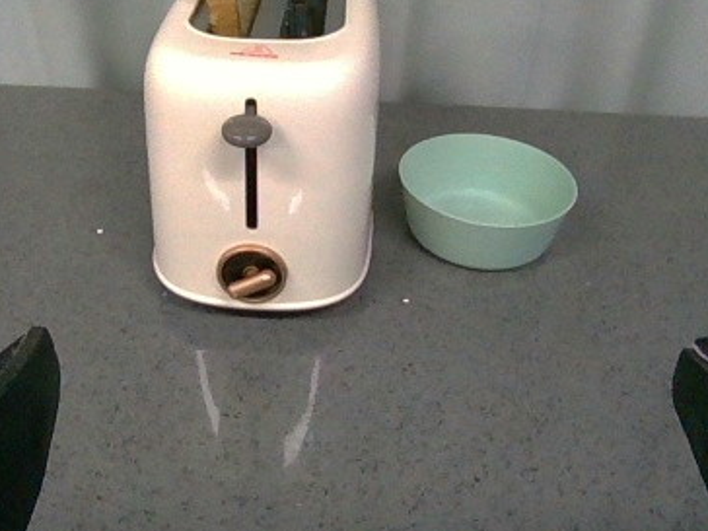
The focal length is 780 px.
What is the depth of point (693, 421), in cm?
9.7
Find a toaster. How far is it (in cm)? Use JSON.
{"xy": [259, 119], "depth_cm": 37.7}
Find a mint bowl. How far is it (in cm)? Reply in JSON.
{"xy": [489, 197], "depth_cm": 58.2}
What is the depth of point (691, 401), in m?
0.097
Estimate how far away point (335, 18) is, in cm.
43.9
